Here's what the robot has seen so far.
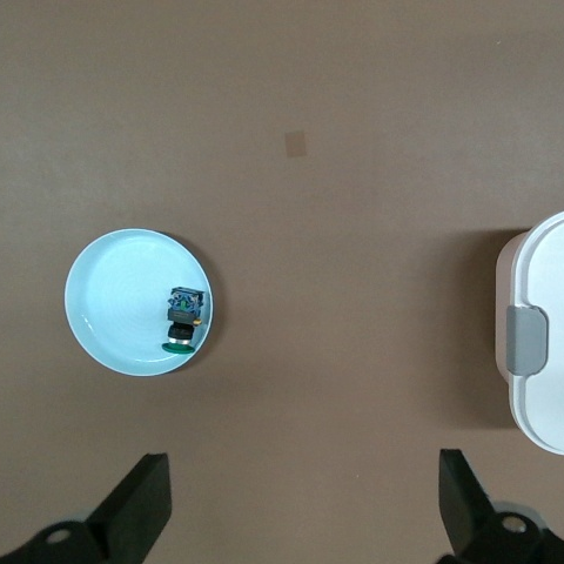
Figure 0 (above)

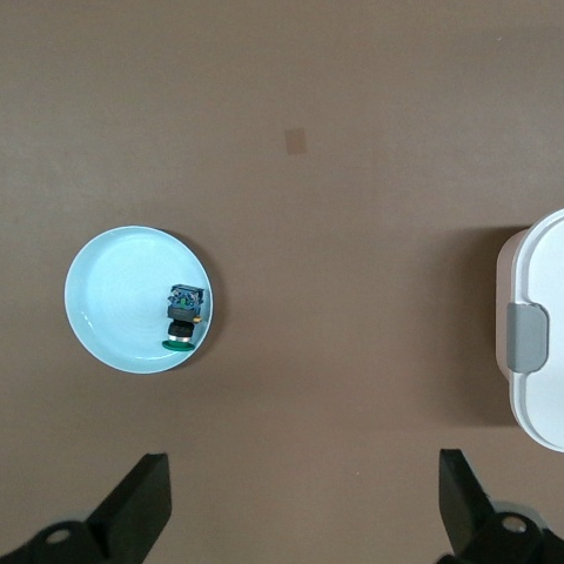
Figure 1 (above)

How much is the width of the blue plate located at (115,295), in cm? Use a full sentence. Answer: The blue plate located at (115,295) is roughly 19 centimetres across.
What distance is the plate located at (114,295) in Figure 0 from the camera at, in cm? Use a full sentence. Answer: The range from the camera to the plate located at (114,295) in Figure 0 is 58 centimetres.
